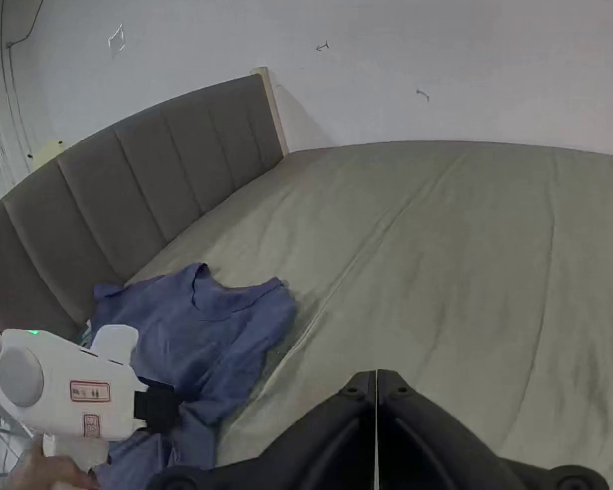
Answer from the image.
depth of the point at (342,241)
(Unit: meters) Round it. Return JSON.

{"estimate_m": 0.49}

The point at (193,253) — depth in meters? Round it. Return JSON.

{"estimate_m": 0.62}

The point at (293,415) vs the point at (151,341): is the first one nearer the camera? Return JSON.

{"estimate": true}

